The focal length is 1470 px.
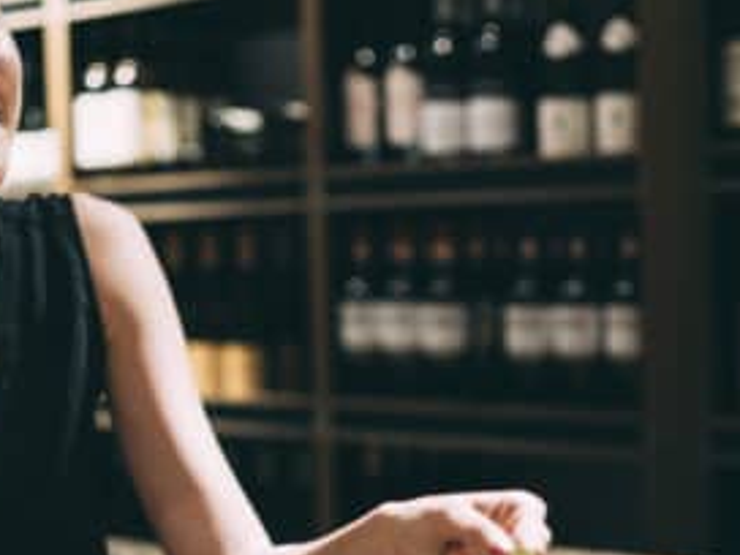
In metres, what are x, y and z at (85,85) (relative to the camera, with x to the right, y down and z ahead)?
(-0.65, -0.44, 3.42)

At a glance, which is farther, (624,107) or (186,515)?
(624,107)

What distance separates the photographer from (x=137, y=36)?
3.33 m

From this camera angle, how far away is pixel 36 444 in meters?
1.46

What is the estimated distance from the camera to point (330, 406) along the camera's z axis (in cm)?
294

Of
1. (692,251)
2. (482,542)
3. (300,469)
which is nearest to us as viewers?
(482,542)

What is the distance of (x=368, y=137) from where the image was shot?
2925 millimetres

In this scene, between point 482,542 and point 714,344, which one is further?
point 714,344

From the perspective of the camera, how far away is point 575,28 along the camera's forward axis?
2.69 m

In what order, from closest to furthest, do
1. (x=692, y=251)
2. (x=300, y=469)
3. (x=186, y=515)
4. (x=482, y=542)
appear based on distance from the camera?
(x=482, y=542)
(x=186, y=515)
(x=692, y=251)
(x=300, y=469)

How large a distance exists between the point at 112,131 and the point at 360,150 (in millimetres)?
578

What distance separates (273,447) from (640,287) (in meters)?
1.01

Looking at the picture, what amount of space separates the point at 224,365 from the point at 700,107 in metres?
1.15

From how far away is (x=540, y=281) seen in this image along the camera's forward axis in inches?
109

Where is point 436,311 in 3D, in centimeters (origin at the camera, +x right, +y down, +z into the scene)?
(13, 6, 279)

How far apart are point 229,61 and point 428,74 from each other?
29.0 inches

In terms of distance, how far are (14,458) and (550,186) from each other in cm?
146

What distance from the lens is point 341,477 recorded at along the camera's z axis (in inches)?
119

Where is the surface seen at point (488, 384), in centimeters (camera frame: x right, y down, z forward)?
(22, 20, 278)

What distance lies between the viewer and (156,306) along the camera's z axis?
157cm

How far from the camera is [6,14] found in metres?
3.44

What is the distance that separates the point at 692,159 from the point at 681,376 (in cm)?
37

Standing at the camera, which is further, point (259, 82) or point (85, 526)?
point (259, 82)
